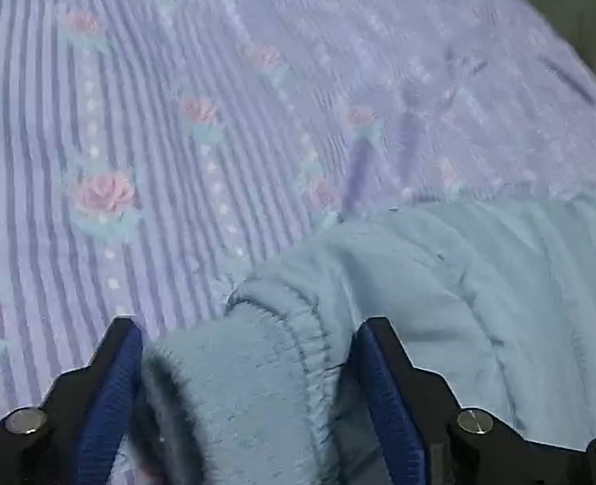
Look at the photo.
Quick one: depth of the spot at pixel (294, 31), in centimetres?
~27.6 cm

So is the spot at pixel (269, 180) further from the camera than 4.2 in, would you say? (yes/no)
yes

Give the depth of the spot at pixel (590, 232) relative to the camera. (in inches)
~8.5 in

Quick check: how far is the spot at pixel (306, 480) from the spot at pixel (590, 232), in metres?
~0.195 m

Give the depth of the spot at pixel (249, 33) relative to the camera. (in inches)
~9.8 in

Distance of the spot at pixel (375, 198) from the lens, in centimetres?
~22.0 cm

